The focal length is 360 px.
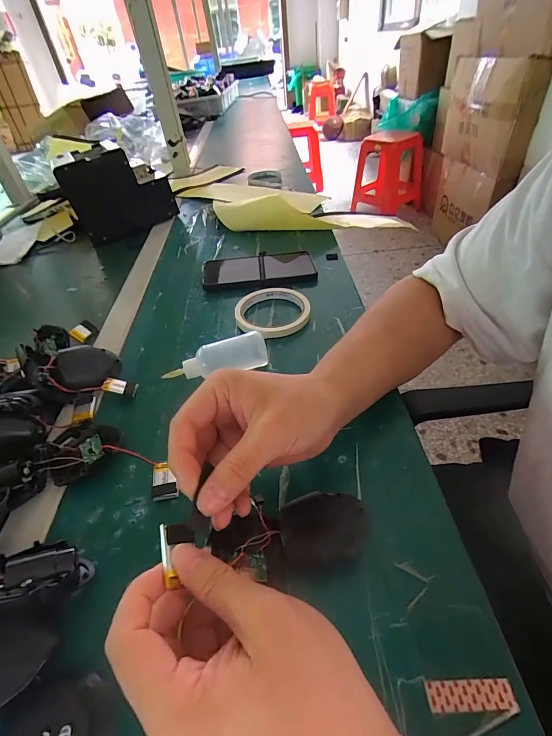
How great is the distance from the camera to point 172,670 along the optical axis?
0.480 ft

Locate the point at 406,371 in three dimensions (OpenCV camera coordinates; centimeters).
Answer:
(11.9, 0.3, 33.0)

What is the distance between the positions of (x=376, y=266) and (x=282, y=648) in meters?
2.27

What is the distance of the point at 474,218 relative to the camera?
2034 millimetres

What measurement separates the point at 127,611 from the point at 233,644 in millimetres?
50

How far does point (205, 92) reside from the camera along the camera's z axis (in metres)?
1.90

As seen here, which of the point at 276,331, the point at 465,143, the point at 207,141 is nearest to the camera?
the point at 276,331

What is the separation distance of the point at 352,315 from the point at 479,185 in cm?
204.7

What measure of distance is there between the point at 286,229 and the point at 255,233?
5.7 cm

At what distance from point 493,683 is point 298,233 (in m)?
0.62

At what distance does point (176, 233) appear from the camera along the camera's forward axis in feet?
2.28

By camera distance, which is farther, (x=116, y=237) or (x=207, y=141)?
(x=207, y=141)

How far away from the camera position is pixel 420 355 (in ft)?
1.12

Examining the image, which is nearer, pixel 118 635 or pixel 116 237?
pixel 118 635

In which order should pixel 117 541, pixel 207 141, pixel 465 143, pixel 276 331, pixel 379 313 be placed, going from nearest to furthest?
1. pixel 117 541
2. pixel 379 313
3. pixel 276 331
4. pixel 207 141
5. pixel 465 143

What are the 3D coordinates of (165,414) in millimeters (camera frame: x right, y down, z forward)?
(-107, 45, 354)

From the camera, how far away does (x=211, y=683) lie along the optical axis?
142 mm

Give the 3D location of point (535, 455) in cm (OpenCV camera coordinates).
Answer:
(22.3, 7.5, 31.2)

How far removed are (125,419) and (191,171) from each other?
93.7cm

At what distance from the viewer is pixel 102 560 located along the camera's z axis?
255mm

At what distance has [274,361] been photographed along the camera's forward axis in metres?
0.40

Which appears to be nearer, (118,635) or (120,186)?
(118,635)

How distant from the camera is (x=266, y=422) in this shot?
209 millimetres
